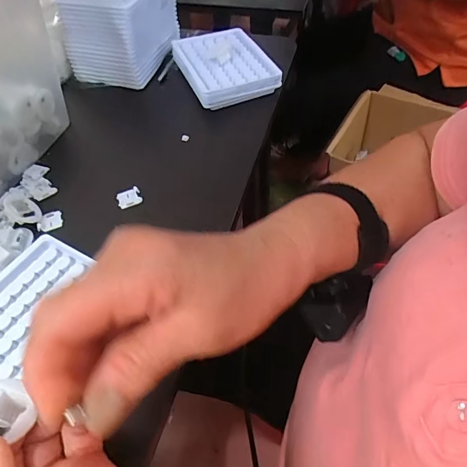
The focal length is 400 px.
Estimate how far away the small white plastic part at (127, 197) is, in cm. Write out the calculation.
Opposite edges: (117, 204), (141, 194)
True size ~ 2.4 cm
Size in pixels = sqrt((141 - 117)**2 + (204 - 194)**2) = 26 px
Distance from the camera = focal length * true size / size in pixels = 400 * 2.4 / 26 = 36.9 cm
